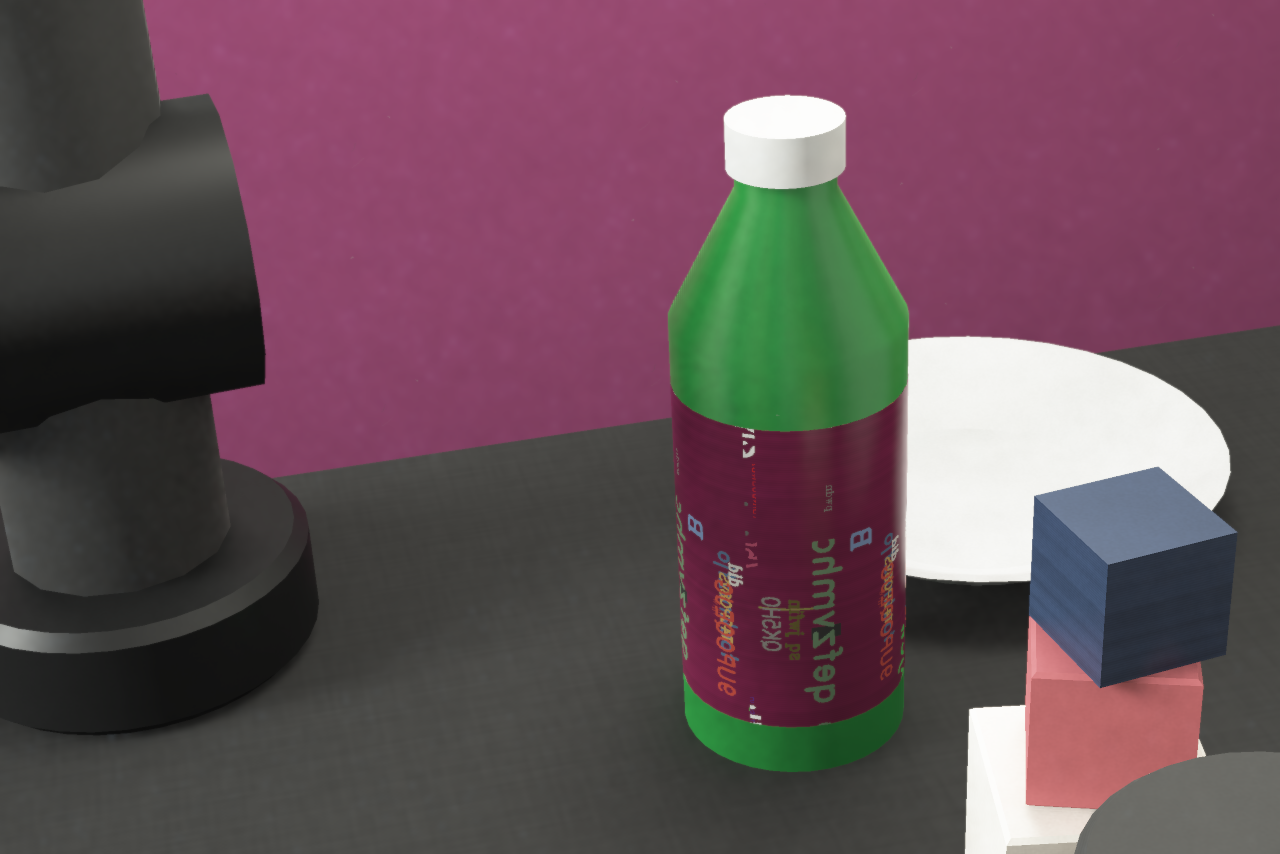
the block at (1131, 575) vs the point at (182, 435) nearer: The block at (1131, 575).
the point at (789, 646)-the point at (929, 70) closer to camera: The point at (789, 646).
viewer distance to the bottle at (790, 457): 56 cm.
